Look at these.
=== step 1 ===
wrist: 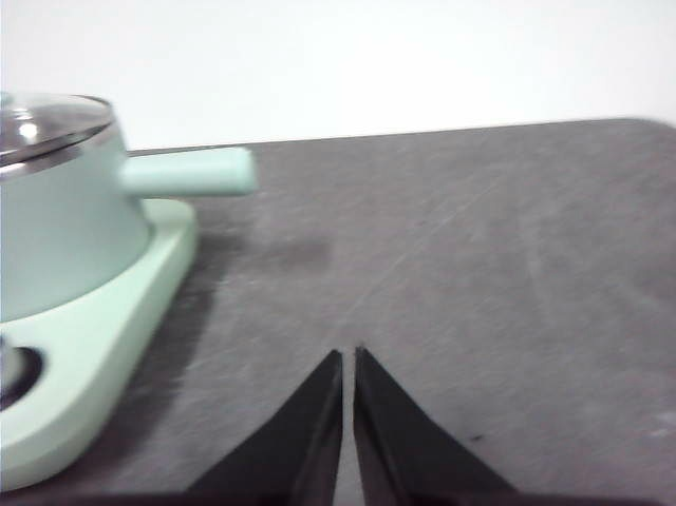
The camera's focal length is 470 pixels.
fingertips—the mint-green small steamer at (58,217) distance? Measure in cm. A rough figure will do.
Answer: 22 centimetres
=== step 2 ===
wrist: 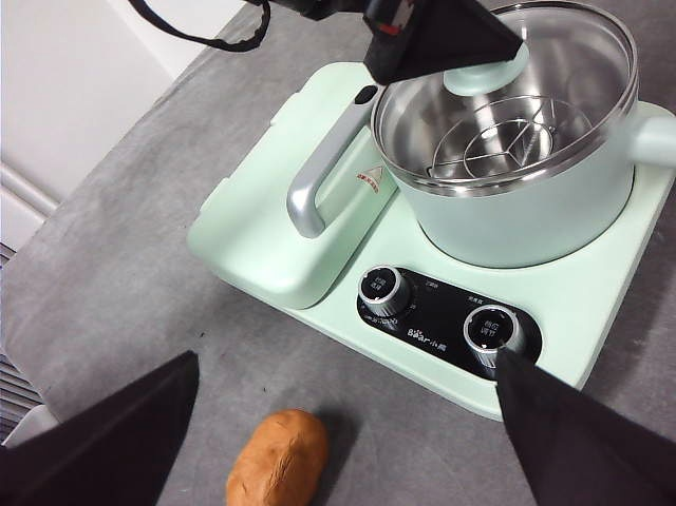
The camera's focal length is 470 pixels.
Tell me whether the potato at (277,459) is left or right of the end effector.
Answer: left
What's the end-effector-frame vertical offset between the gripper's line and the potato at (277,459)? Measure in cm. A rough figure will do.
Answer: 18 centimetres down
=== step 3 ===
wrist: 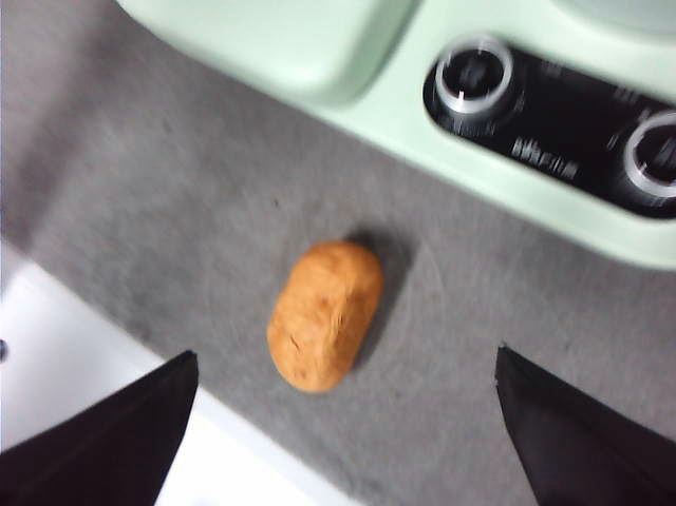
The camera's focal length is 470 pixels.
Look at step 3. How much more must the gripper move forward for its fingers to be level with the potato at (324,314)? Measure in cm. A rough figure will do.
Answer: 12 centimetres
